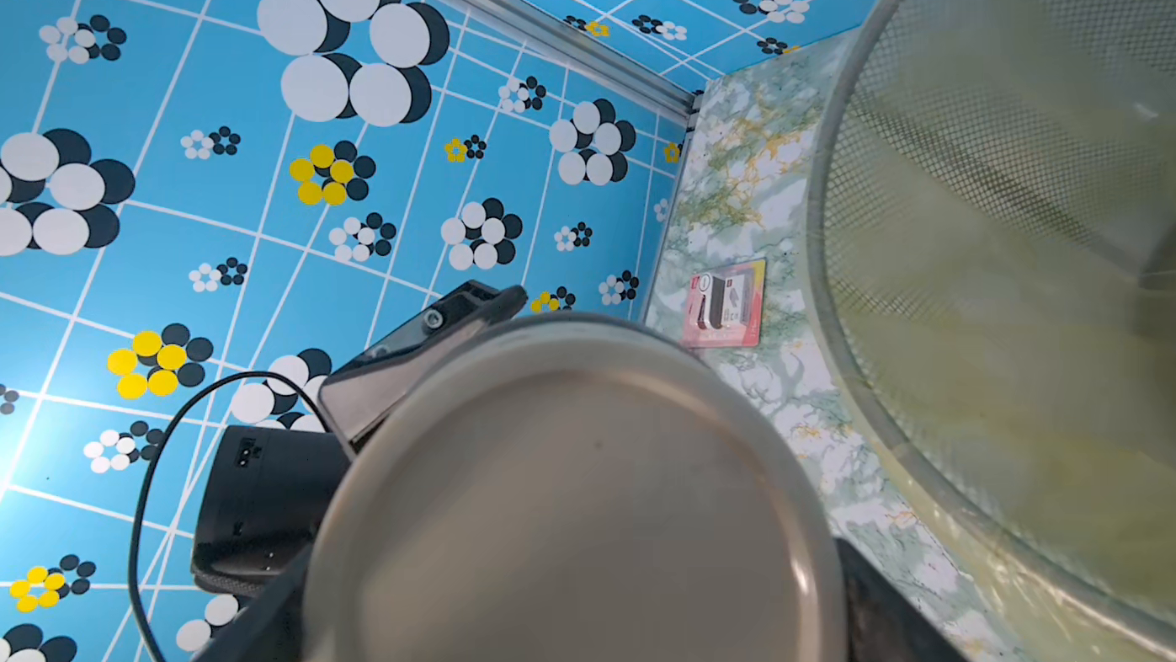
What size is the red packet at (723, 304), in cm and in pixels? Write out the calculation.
True size ~ 9.1 cm
Edges: (723, 267), (723, 346)
Size in the image = 346 - 267 = 79 px
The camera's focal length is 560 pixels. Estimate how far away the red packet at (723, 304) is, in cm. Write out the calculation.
Depth = focal length * true size / size in the image = 560 * 9.1 / 79 = 64.5 cm
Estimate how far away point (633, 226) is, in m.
0.939
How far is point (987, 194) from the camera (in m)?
0.281
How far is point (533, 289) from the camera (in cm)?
87.2
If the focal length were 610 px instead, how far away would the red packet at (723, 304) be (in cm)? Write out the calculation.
Depth = focal length * true size / size in the image = 610 * 9.1 / 79 = 70.3 cm
